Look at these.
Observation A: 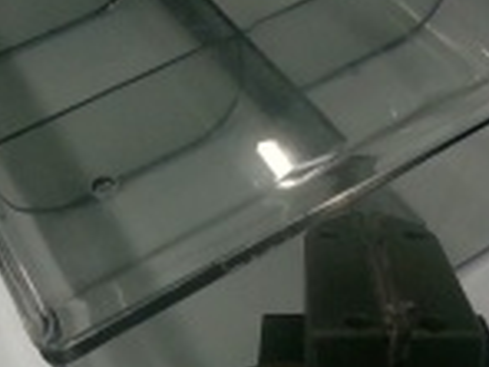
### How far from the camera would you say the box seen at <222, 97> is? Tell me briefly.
Approximately 6.7 in.

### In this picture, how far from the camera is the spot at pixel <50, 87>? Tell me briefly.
Looks like 7.3 in.

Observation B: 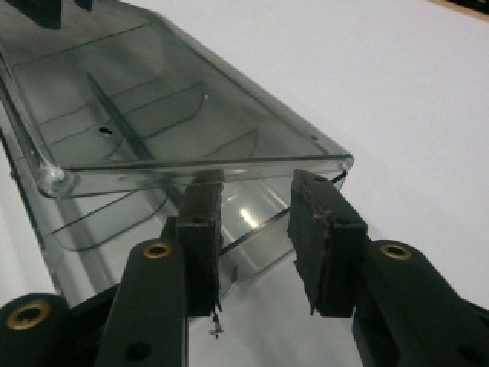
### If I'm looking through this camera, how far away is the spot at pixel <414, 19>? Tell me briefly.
That's 13.7 in.

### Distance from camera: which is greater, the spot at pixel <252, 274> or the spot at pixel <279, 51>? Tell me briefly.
My answer is the spot at pixel <279, 51>.

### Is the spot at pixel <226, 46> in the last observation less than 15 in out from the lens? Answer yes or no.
Yes.

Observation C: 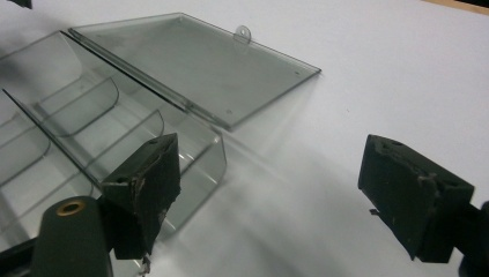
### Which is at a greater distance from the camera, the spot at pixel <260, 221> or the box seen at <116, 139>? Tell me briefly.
The box seen at <116, 139> sits farther back.

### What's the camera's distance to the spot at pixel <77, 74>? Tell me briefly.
That's 9.5 in.

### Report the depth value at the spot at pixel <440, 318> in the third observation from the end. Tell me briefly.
Somewhere near 3.0 in.

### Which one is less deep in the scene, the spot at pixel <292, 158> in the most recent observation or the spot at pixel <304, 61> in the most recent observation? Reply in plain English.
Going with the spot at pixel <292, 158> in the most recent observation.

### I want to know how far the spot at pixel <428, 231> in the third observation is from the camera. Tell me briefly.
Looks like 2.6 in.

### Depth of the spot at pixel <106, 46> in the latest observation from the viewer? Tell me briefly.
10.5 in.

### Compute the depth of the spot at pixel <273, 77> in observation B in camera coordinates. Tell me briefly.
10.8 in from the camera.

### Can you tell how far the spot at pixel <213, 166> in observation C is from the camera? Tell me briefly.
Depth: 6.8 in.

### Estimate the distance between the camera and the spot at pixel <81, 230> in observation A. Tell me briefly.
6.1 in or so.

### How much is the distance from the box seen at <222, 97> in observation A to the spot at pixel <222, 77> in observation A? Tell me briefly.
Somewhere around 0.2 in.

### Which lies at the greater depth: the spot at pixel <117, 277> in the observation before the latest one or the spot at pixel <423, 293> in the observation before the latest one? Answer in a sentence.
The spot at pixel <117, 277> in the observation before the latest one is deeper.

